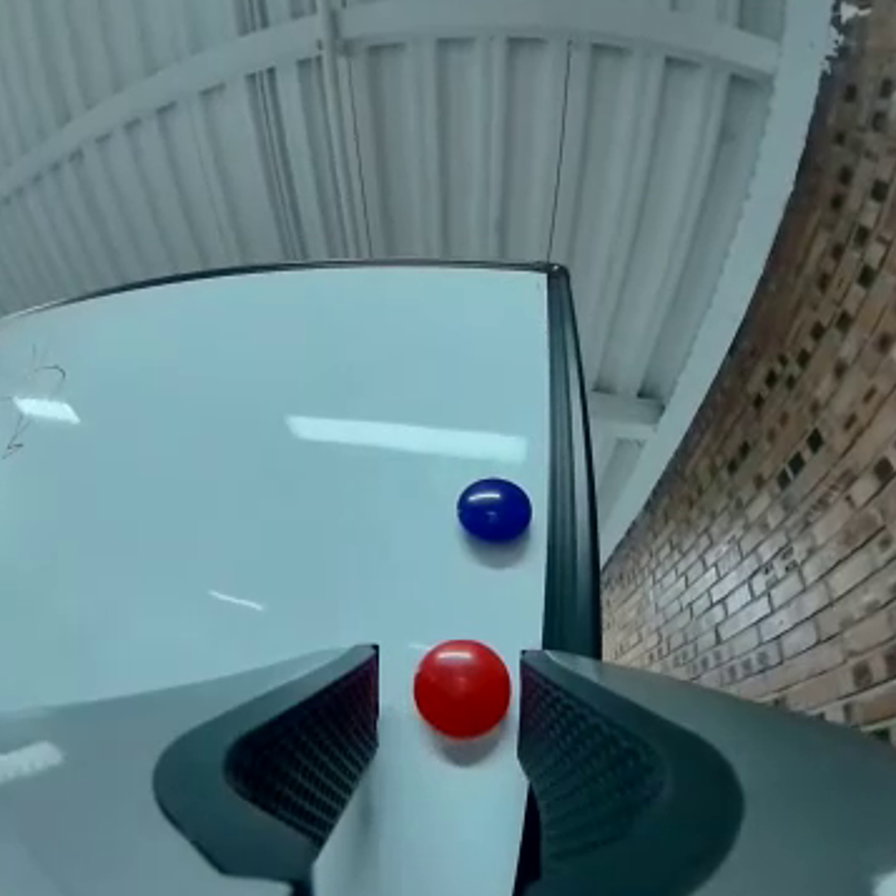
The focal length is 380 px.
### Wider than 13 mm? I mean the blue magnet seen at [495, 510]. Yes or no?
Yes.

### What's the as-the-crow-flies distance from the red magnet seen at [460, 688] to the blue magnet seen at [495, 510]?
66 mm.

